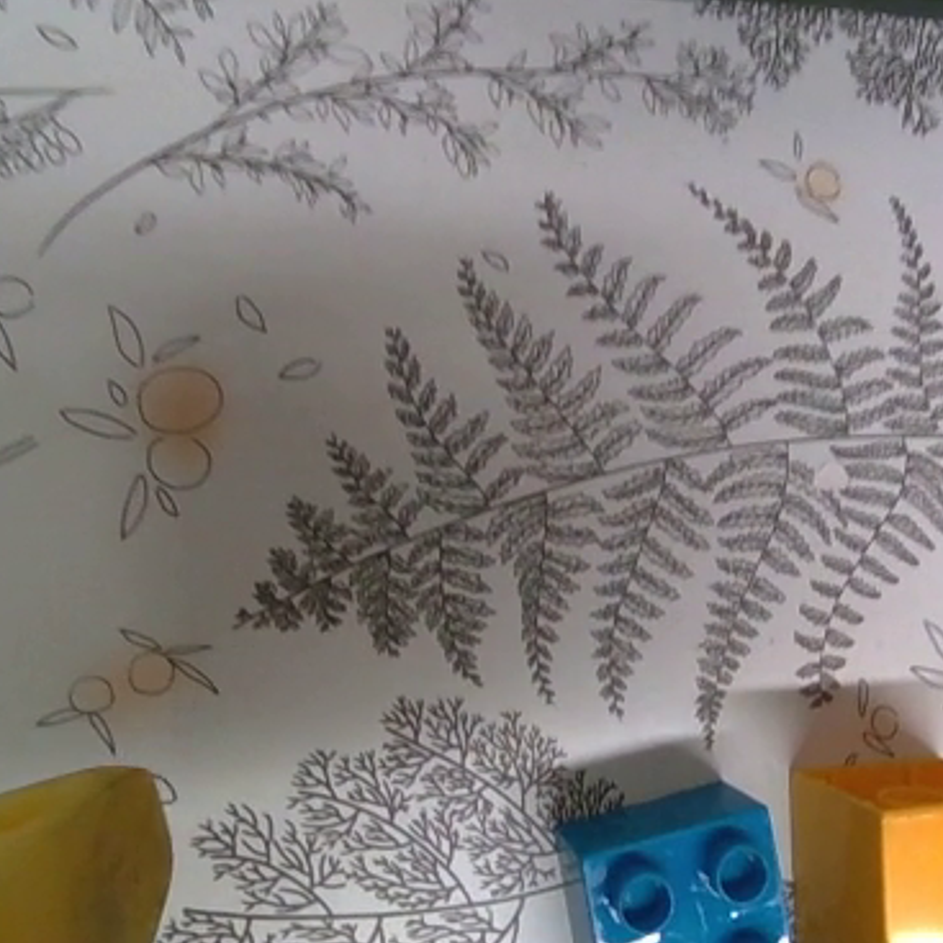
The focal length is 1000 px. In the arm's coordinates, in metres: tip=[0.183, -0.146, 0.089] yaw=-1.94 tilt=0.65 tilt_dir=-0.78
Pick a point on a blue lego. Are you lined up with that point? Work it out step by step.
Blue lego: pixel (677, 895)
Where the gripper would land if lowered straight down: (472, 708)
Error right in the picture ≈ 0.028 m
Error up in the picture ≈ -0.028 m
Picture right, in the arm's axes = (cos(yaw), sin(yaw)) = (cos(-1.94), sin(-1.94)) = (-0.361, -0.933)
Picture up, in the arm's axes = (-sin(yaw), cos(yaw)) = (0.933, -0.361)
Move = error right × picture right + error up × picture up = 0.028 × (-0.361, -0.933) + (-0.028) × (0.933, -0.361) = (-0.036, -0.016) m
Target = tip + move = (0.183, -0.146) + (-0.036, -0.016) = (0.147, -0.162) m
Length of the move = √((-0.036)² + (-0.016)²) = 0.039 m
Lined up (within 0.02 m)? 0.039 ≥ 0.02, so no
